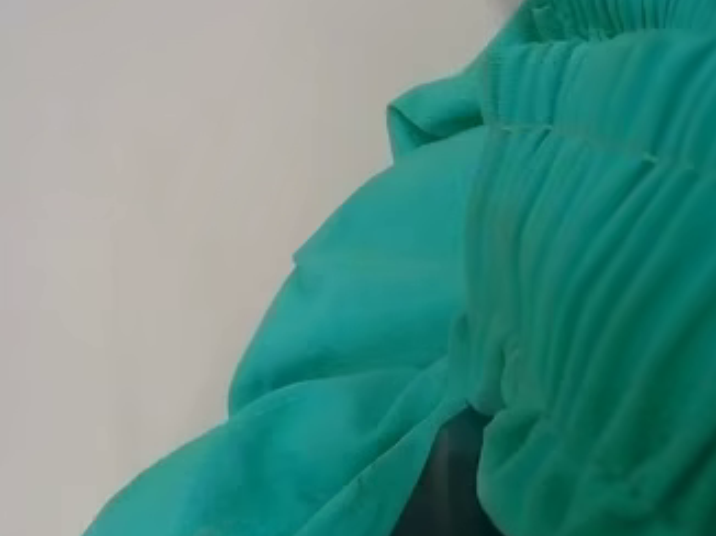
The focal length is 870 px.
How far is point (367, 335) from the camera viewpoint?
124 millimetres

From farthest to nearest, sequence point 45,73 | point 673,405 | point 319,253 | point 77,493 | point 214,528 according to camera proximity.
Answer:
point 45,73, point 77,493, point 319,253, point 214,528, point 673,405

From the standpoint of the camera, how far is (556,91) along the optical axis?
0.068 m

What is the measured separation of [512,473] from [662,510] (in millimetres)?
11

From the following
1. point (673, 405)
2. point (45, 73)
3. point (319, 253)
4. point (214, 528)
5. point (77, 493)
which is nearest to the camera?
point (673, 405)

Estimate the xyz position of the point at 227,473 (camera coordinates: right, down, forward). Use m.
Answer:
(-0.016, 0.026, 0.108)

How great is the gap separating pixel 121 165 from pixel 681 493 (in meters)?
0.209

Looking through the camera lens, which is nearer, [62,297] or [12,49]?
[62,297]

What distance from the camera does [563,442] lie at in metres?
0.062

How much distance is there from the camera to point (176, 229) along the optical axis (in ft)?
0.721

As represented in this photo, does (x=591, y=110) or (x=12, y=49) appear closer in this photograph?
(x=591, y=110)

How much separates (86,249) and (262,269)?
6.5 cm

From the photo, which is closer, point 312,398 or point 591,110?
point 591,110

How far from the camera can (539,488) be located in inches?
2.45

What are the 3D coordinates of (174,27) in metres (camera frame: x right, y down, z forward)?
(-0.051, -0.068, 0.260)

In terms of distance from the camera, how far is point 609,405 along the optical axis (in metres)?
0.060

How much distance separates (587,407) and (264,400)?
0.207 feet

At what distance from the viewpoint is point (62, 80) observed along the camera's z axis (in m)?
0.283

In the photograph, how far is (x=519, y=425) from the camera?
0.215 feet

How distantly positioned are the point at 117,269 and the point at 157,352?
0.106 feet

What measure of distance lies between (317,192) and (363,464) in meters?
0.101

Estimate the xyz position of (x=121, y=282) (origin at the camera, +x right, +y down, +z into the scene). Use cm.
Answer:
(-5.8, 0.4, 22.3)

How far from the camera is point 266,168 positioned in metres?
0.211
